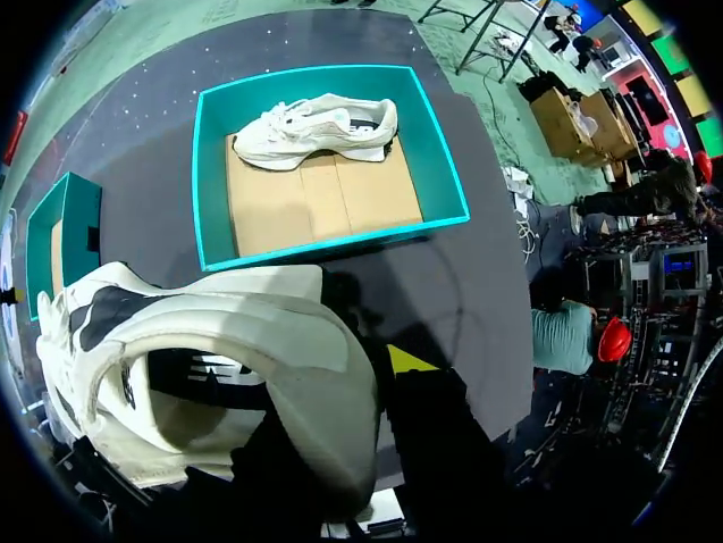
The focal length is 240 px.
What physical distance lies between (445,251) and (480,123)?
389 mm

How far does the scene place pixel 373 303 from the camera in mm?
433

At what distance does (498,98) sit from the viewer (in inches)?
59.90

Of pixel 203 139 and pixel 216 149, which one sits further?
pixel 216 149

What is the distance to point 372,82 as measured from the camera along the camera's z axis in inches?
13.32

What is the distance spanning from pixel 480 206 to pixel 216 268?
0.523 m

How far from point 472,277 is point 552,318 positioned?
110.2 cm

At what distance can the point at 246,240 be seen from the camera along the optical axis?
385mm

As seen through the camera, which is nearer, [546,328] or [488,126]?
[546,328]

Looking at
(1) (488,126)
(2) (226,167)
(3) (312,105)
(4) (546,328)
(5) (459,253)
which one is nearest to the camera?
(3) (312,105)

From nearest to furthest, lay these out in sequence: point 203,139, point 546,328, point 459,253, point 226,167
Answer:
point 203,139 → point 226,167 → point 459,253 → point 546,328

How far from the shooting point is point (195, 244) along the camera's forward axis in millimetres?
371

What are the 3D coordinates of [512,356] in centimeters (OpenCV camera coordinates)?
(38.4, 22.2, 50.2)

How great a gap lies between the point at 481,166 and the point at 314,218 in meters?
0.415

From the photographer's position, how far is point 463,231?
47.4 centimetres

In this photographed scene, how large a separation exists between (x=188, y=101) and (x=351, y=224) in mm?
1473

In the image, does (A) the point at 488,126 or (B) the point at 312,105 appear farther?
(A) the point at 488,126

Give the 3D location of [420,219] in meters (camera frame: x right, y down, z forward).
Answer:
(0.113, -0.099, 0.447)

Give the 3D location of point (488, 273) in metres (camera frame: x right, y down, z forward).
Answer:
(0.283, 0.006, 0.485)

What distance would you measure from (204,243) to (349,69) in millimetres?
349

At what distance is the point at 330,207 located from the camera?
1.362 feet

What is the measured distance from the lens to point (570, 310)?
0.990 metres

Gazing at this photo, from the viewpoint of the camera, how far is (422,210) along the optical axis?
439 mm
